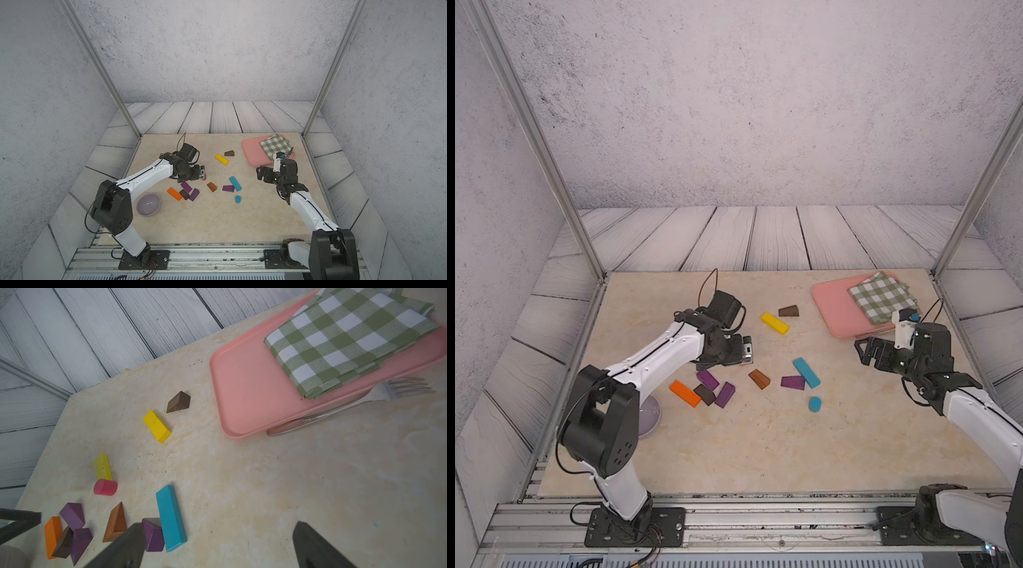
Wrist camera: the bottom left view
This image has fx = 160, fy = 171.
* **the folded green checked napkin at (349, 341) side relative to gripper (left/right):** right
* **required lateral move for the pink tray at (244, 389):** right
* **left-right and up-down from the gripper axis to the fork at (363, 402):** right by 18.1 cm / up by 3.5 cm
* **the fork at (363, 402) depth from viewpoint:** 20.1 cm
